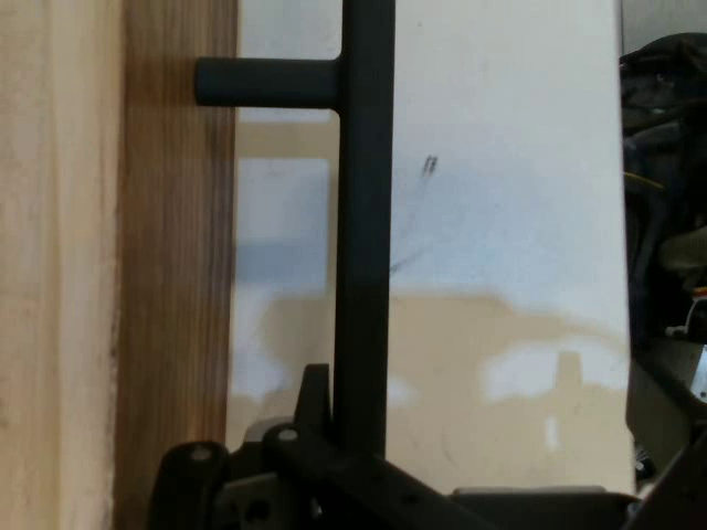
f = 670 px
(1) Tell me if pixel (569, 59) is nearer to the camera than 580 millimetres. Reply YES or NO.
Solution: YES
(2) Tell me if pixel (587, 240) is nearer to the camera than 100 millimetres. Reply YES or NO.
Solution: NO
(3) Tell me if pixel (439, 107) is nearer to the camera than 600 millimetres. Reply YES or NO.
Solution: YES
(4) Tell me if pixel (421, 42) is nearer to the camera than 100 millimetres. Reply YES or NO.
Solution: NO
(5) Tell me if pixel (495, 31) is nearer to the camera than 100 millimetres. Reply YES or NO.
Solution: NO
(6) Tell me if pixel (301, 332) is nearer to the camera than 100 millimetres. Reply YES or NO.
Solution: NO
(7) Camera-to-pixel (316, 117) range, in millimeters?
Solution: Maybe 253 millimetres.
